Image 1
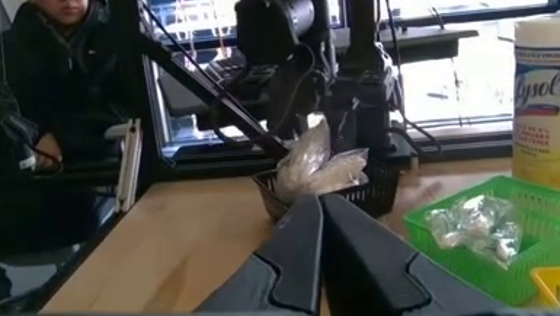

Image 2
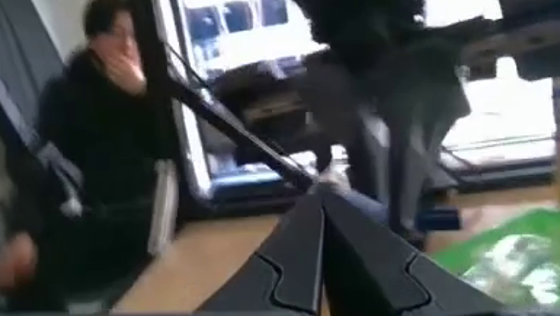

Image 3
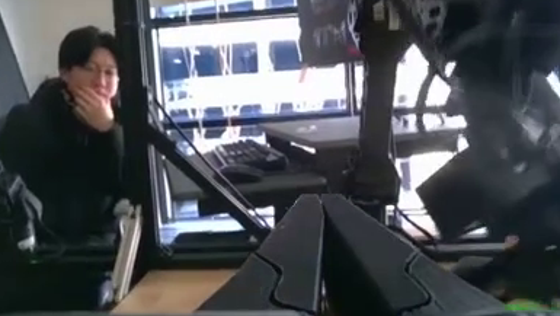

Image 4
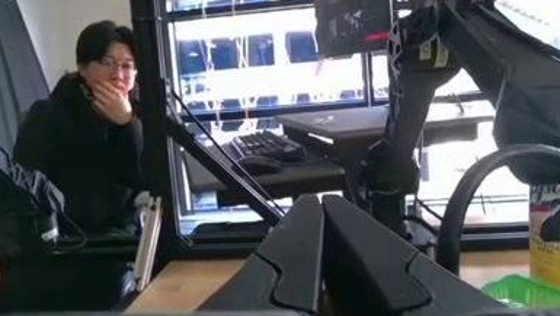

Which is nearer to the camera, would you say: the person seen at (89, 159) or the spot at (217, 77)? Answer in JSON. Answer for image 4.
{"estimate": "person seen at (89, 159)"}
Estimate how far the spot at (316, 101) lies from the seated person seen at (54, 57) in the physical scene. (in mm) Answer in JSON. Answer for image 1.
{"estimate_mm": 1219}
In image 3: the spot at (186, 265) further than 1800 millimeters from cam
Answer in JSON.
{"estimate": false}
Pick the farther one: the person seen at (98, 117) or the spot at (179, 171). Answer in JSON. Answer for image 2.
{"estimate": "person seen at (98, 117)"}
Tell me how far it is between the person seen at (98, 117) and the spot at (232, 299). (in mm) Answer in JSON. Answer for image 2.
{"estimate_mm": 1581}
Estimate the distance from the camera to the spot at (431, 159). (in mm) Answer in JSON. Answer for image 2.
{"estimate_mm": 233}
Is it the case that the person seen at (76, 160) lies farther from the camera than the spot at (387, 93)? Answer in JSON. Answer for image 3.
{"estimate": true}
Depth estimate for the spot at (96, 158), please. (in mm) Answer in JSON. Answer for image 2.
{"estimate_mm": 1526}
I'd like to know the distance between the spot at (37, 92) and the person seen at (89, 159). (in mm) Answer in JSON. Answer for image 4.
{"estimate_mm": 1794}
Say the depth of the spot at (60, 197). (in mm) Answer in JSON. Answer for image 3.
{"estimate_mm": 1487}
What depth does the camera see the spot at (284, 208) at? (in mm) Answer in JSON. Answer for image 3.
{"estimate_mm": 1118}
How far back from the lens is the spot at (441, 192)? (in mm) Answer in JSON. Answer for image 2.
{"estimate_mm": 702}
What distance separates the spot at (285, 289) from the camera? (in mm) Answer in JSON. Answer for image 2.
{"estimate_mm": 64}
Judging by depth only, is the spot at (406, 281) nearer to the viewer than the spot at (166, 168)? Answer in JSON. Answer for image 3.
{"estimate": true}
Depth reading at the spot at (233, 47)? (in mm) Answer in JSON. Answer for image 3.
{"estimate_mm": 3546}
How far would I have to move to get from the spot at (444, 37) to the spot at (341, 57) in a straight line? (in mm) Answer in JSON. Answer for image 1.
{"estimate_mm": 622}
